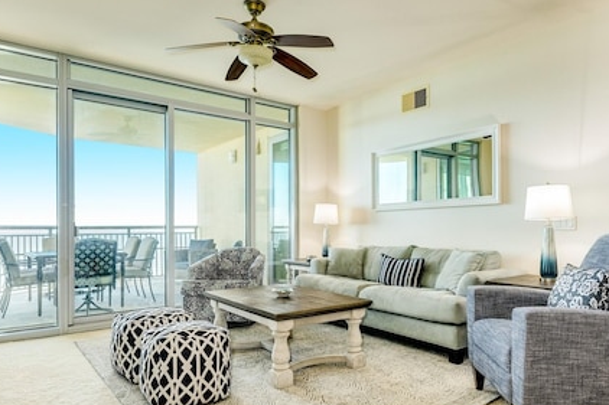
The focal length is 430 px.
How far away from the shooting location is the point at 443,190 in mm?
4497

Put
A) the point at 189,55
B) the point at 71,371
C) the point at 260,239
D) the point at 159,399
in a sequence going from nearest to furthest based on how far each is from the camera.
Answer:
the point at 159,399
the point at 71,371
the point at 189,55
the point at 260,239

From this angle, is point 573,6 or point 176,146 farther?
point 176,146

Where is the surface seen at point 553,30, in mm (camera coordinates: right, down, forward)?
(2109, -1445, 3655)

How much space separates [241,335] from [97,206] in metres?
2.04

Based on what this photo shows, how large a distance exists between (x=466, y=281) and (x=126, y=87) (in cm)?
390

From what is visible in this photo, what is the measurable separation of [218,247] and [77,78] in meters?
2.33

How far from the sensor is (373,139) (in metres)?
5.45

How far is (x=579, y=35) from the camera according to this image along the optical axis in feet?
11.4

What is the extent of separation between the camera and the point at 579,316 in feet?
6.23

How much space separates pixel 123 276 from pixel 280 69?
2.77 meters

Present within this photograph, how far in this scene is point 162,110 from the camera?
16.4 feet

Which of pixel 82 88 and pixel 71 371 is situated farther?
pixel 82 88

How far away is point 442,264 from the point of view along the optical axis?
4030mm

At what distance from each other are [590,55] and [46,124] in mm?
4861

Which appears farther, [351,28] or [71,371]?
[351,28]

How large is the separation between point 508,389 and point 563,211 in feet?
5.30

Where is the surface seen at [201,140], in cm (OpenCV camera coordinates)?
(-123, -74, 534)

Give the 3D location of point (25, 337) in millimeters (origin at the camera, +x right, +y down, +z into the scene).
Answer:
(-2522, 1238, 4009)

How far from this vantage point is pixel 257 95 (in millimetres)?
5639

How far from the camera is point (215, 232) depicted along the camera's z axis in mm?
5382

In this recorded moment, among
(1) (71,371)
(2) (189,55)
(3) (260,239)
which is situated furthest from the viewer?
(3) (260,239)

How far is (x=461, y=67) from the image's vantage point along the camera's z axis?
4395 millimetres
